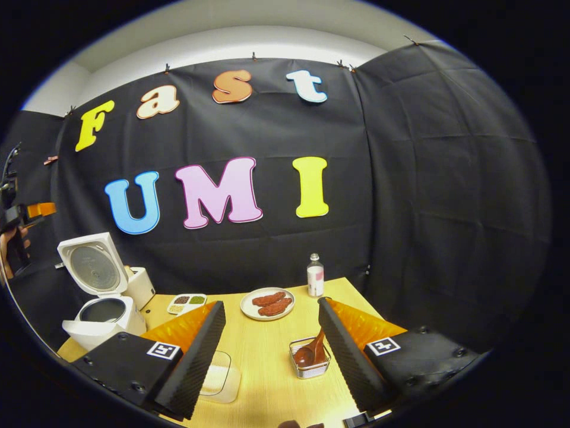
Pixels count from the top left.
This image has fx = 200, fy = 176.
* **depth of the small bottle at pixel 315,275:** 62.3 cm.
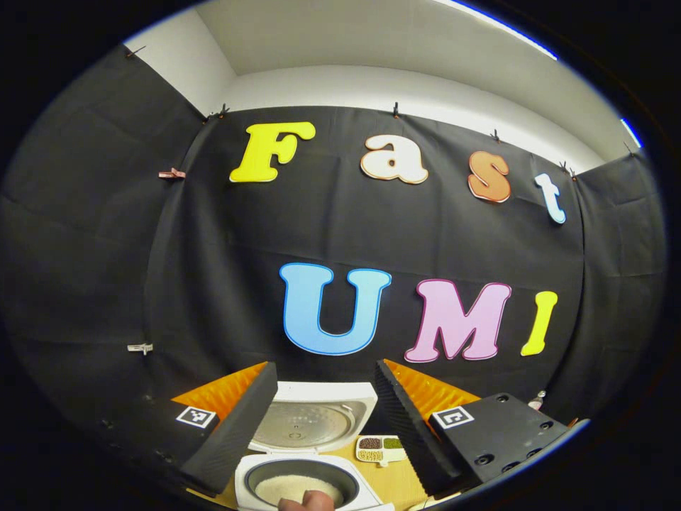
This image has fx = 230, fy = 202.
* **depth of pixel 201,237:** 66.4 cm.
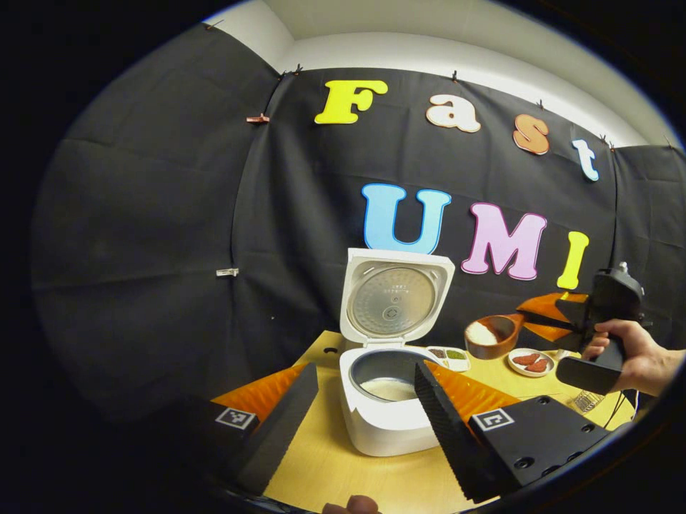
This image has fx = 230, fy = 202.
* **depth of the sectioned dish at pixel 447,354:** 68.5 cm.
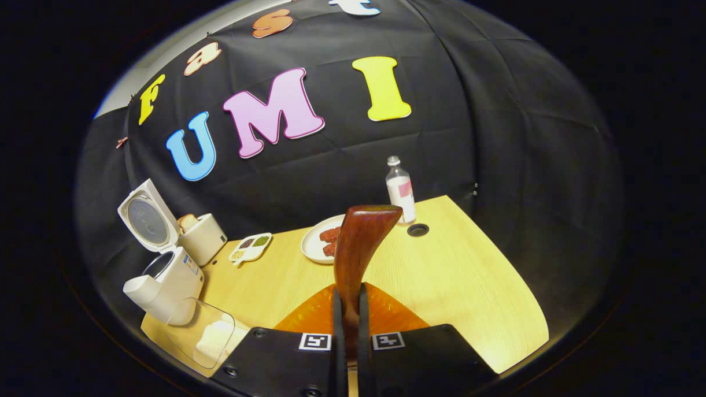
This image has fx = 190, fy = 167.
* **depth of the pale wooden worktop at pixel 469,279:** 23.9 cm.
